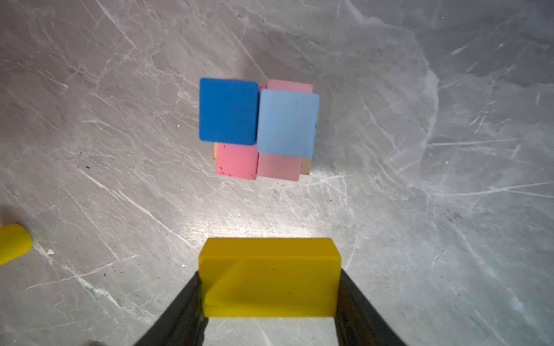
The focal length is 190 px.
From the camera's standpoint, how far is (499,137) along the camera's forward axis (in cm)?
14.8

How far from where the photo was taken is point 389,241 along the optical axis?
0.168 metres

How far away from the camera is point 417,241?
0.166m

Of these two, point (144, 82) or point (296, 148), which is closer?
point (296, 148)

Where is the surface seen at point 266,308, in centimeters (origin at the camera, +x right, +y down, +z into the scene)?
(-0.2, 5.8, 8.5)

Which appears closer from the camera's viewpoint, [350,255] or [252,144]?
[252,144]

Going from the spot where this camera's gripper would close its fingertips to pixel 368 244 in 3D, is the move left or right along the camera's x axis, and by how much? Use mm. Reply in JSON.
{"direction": "right", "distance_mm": 86}

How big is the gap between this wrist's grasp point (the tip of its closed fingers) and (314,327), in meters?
0.139

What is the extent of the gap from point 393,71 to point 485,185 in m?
0.113

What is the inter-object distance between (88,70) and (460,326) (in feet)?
1.266

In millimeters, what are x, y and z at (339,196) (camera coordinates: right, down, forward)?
(58, 23, 164)

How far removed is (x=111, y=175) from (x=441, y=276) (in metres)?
0.305

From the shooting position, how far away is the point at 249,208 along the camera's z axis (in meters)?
0.171

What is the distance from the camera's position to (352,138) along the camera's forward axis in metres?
0.155

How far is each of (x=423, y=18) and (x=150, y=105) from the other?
21.6 cm

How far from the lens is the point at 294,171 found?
13.3 cm

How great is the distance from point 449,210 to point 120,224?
29.0cm

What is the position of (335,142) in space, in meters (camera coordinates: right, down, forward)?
(0.052, -0.019, 0.156)

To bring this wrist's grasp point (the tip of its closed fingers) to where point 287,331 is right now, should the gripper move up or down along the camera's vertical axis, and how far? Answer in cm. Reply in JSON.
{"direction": "down", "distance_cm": 10.0}

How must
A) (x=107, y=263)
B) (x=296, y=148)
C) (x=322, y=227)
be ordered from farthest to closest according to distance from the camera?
(x=107, y=263)
(x=322, y=227)
(x=296, y=148)

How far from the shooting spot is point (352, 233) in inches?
6.63

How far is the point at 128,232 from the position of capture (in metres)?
0.184

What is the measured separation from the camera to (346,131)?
0.154m

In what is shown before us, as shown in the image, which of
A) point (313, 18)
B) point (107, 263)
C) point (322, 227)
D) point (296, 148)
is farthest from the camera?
point (107, 263)

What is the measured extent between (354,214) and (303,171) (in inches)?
2.44

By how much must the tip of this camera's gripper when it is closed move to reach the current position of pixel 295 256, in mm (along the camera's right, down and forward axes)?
(11, -15, -12)
